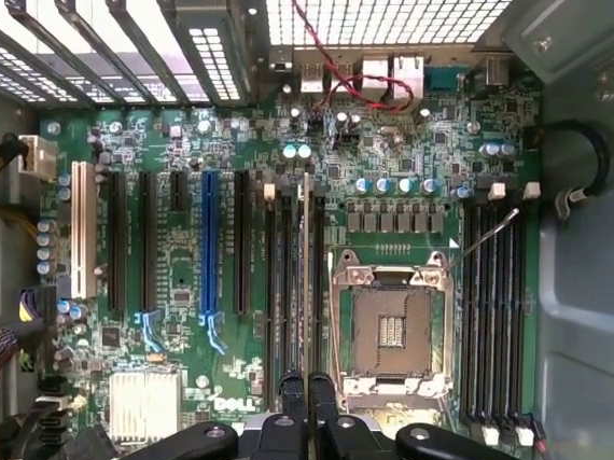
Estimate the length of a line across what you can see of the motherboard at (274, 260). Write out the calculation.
Actual span ≈ 31.9 cm
Edge pixels: (39, 260), (536, 260)
Apparent span = 536 - 39 = 497 px
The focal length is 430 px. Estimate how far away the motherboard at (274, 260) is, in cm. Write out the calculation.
Distance = focal length × actual span / apparent span = 430 × 31.9 / 497 = 27.6 cm
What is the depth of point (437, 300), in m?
0.268
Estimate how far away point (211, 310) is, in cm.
26.9
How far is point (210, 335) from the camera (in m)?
0.261
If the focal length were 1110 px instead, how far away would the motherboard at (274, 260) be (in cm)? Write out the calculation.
Distance = focal length × actual span / apparent span = 1110 × 31.9 / 497 = 71.2 cm
